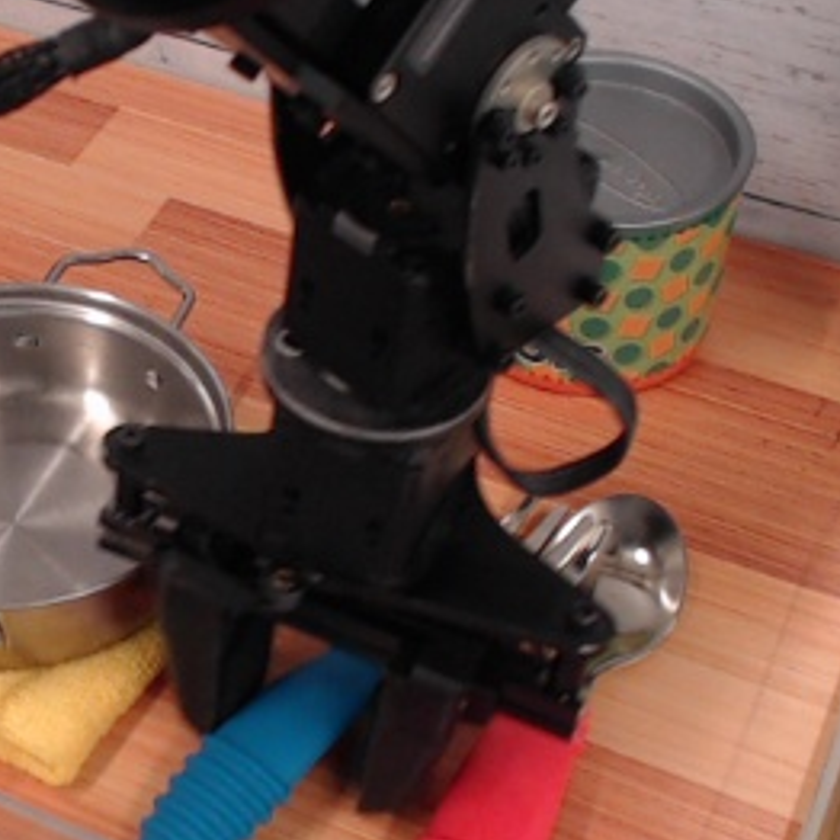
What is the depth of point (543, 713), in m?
0.366
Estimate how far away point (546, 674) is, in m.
0.366
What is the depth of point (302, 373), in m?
0.334
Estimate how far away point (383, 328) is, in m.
0.315
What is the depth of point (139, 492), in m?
0.387
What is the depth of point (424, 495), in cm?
34.4
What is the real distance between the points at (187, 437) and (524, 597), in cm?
7.3
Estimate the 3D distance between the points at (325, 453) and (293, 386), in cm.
1.7
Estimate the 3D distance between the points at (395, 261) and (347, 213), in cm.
1.3
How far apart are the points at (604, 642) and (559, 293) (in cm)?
7.0
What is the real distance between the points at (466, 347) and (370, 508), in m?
0.039
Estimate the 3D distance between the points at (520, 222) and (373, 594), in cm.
8.0
